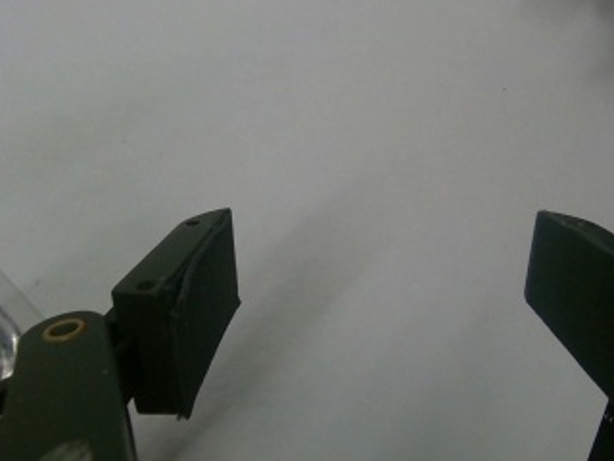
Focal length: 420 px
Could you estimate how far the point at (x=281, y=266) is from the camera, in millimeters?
Somewhere near 156 millimeters.
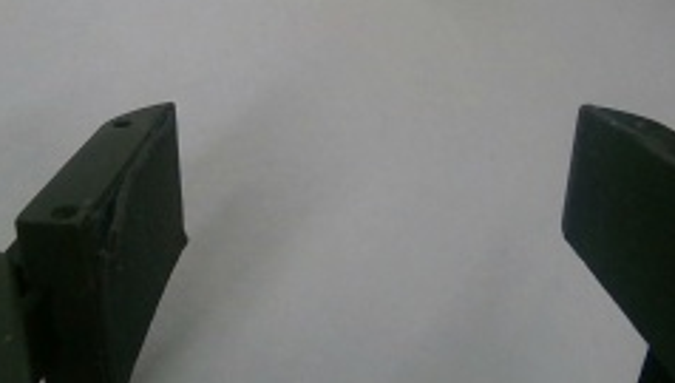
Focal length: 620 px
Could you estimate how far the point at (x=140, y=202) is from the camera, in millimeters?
Somewhere near 82 millimeters.
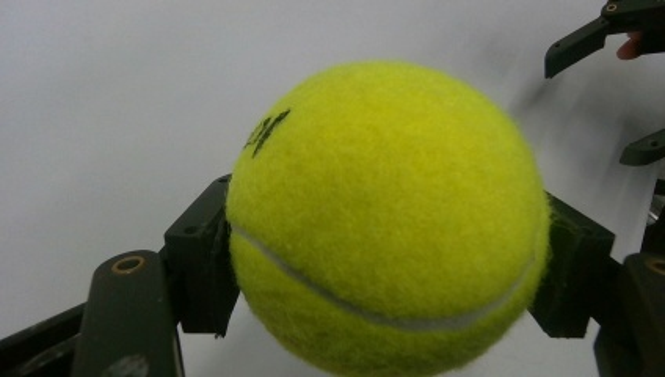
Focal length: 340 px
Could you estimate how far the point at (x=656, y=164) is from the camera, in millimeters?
Somewhere near 286 millimeters.
